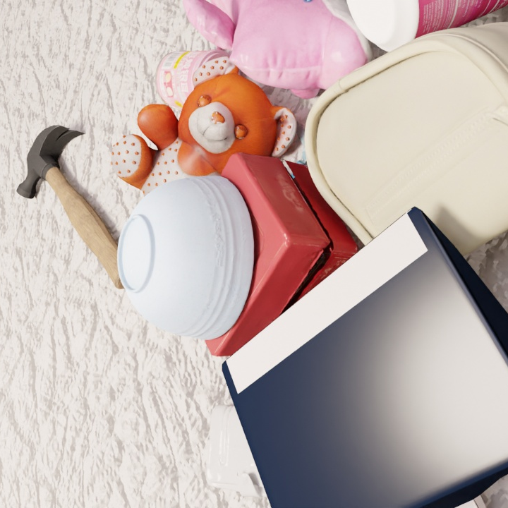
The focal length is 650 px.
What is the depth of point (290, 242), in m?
0.551
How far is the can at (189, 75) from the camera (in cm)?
72.7
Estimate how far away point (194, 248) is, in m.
0.531
